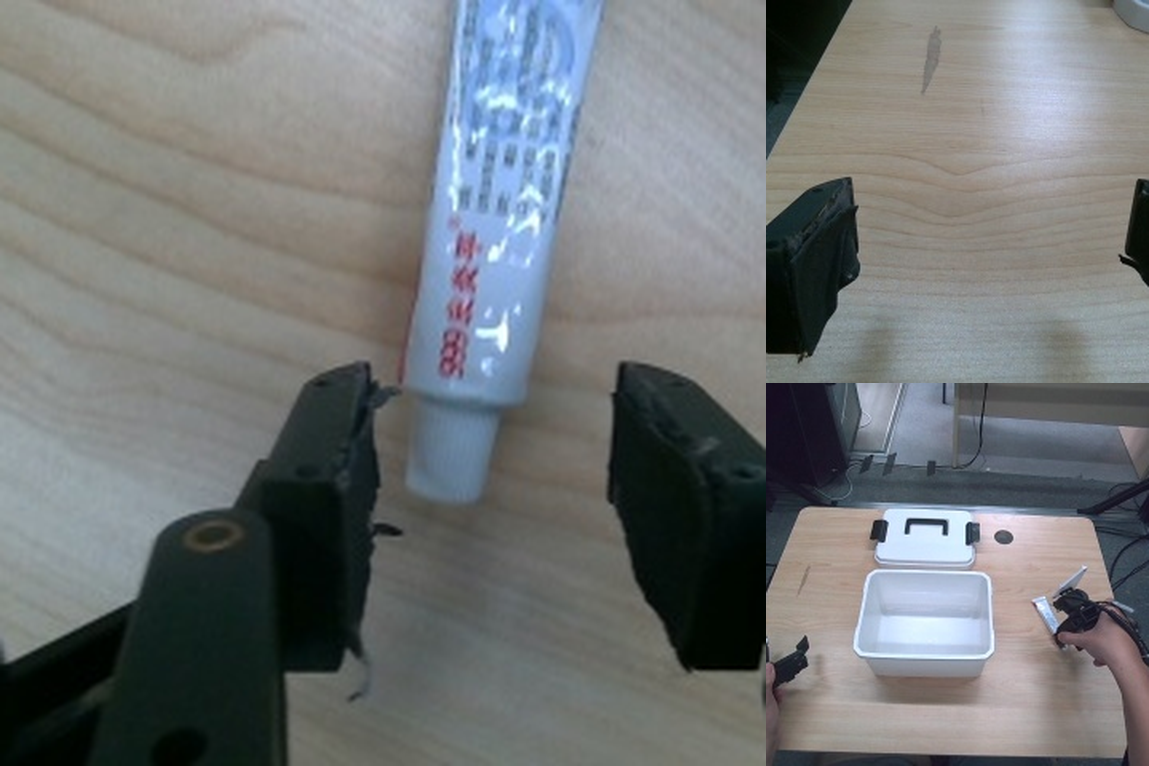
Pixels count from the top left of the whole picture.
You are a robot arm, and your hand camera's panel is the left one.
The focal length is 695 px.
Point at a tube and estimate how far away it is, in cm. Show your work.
Pixel: (487, 240)
Opposite edges: (425, 238), (551, 256)
Span in the image = sqrt((551 - 425)**2 + (256 - 238)**2) = 127 px
True span ~ 2.0 cm
Distance from the camera = focal length * true span / span in the image = 695 * 2.0 / 127 = 10.9 cm
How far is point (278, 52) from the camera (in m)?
0.115
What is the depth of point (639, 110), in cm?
12.0
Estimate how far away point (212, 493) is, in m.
0.132
